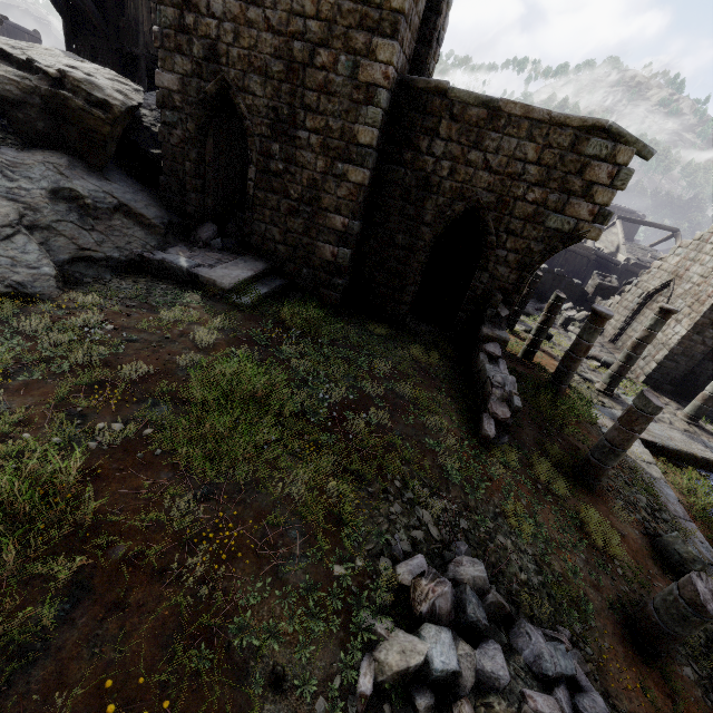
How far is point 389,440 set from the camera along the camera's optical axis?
6391mm

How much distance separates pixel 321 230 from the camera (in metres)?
9.80

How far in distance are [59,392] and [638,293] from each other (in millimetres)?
24808

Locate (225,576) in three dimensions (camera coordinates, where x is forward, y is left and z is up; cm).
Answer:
(359, 132, -221)

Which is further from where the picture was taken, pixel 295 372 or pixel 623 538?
pixel 623 538

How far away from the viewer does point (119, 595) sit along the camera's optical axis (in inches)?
122

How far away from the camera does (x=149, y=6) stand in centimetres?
1641

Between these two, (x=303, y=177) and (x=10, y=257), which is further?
(x=303, y=177)

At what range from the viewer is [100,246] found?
8328mm

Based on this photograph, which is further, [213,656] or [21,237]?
[21,237]

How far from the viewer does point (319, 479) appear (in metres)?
5.00

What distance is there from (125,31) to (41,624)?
79.6 feet

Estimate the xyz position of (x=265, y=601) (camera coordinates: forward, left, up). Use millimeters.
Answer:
(3604, 918, -2472)

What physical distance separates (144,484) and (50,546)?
876 millimetres

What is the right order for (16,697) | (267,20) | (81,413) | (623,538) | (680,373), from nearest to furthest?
(16,697)
(81,413)
(623,538)
(267,20)
(680,373)

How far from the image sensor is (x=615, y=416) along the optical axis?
494 inches

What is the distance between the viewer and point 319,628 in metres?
3.62

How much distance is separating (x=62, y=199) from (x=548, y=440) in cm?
1326

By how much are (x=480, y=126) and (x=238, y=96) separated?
237 inches

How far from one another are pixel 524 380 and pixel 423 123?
8.32 meters

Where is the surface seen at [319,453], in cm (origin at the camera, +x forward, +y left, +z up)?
(553, 58, -151)

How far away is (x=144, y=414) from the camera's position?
186 inches

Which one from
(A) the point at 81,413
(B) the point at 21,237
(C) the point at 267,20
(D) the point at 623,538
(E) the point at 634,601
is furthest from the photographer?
(C) the point at 267,20
